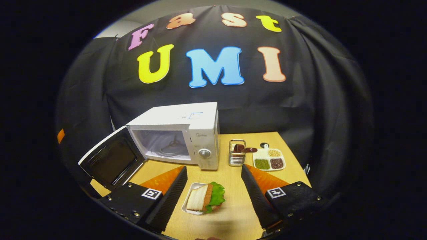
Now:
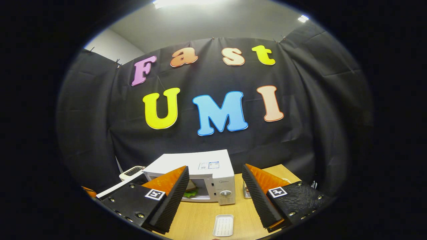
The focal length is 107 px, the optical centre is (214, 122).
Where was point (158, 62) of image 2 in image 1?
[155, 27]
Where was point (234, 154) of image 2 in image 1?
[225, 110]
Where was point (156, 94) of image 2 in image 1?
[150, 52]
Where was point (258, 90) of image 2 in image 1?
[259, 49]
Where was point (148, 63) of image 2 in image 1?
[146, 30]
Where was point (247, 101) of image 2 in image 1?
[245, 58]
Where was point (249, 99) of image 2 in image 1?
[248, 56]
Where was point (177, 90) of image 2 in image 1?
[171, 46]
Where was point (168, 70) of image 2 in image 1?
[164, 32]
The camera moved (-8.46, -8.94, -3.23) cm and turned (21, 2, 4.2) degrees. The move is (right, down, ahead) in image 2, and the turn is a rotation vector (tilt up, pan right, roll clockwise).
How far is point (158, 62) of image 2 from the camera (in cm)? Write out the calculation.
Same point in image 1: (155, 27)
Lens distortion: too large to triangulate
Depth: about 69.5 cm
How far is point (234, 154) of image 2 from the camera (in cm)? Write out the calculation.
Same point in image 1: (225, 110)
Lens distortion: too large to triangulate
Depth: about 72.9 cm
